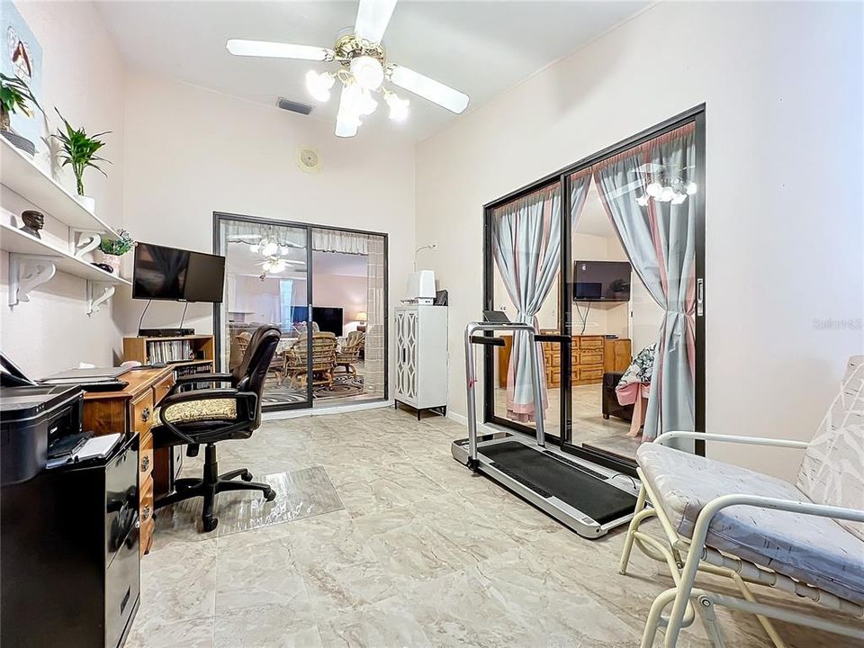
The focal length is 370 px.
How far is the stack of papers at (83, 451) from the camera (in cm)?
124.0
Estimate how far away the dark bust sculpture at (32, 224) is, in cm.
156.7
